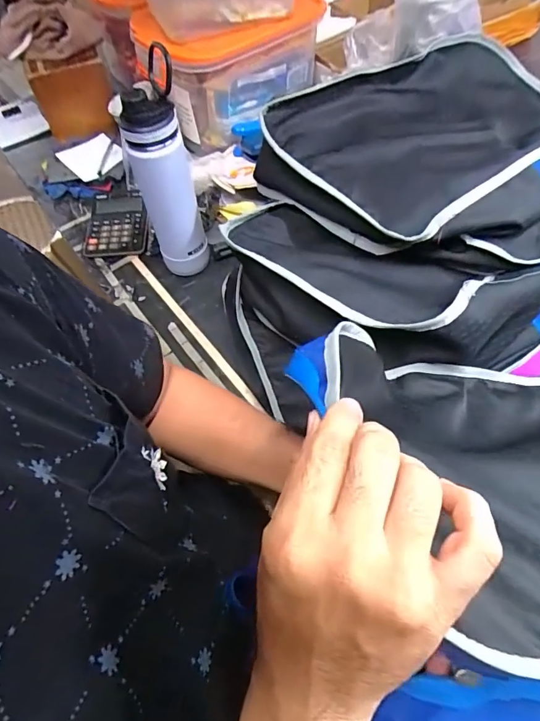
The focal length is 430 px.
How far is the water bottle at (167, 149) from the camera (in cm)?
61.2
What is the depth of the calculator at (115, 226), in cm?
78.8
